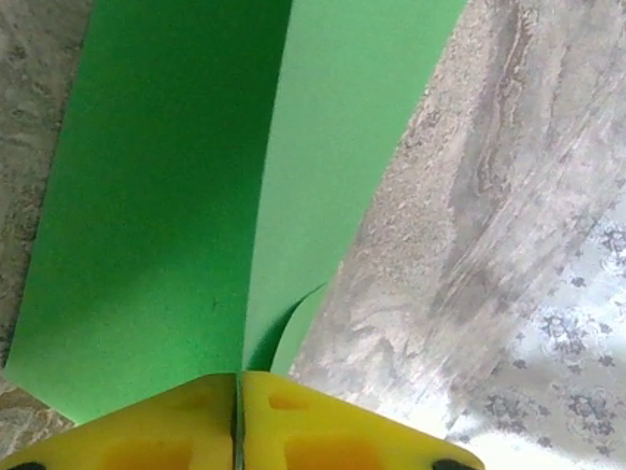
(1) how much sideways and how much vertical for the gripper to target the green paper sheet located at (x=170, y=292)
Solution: 0.011 metres left; 0.016 metres up
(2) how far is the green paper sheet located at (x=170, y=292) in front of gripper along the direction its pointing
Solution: 0.008 metres
